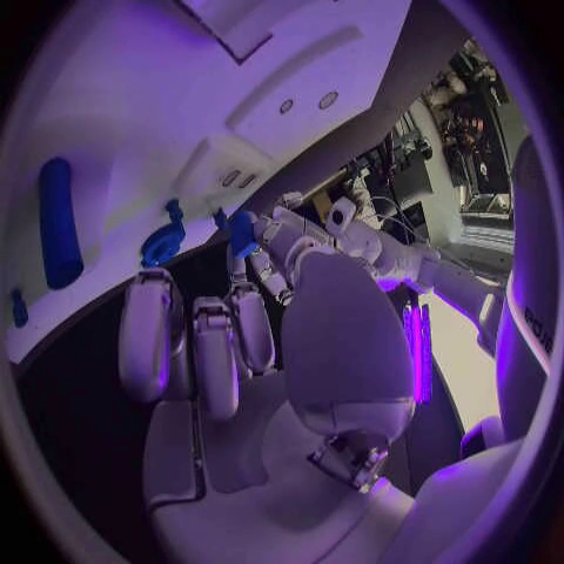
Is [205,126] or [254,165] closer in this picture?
[205,126]

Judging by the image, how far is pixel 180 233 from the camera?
178 millimetres

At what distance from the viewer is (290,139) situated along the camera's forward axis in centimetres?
15.5

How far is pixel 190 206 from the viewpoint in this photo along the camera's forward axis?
0.167 meters

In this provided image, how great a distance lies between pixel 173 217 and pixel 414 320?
2.751ft

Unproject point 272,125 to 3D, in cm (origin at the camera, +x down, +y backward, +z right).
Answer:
(-11.0, -11.3, -0.5)

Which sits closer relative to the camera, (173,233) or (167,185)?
(167,185)

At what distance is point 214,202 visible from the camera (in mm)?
199

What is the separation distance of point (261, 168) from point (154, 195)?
13.3 centimetres

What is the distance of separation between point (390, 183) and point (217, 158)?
28.78 inches

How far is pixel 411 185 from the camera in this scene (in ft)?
3.097

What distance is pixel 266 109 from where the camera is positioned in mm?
92

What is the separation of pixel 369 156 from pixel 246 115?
0.701 m

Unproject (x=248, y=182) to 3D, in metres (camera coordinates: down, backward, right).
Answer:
(-0.109, -0.199, -0.040)

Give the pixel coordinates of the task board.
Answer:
(141,106)

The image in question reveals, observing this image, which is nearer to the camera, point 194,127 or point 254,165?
point 194,127

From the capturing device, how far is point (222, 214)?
0.239m

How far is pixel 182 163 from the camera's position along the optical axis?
99 mm
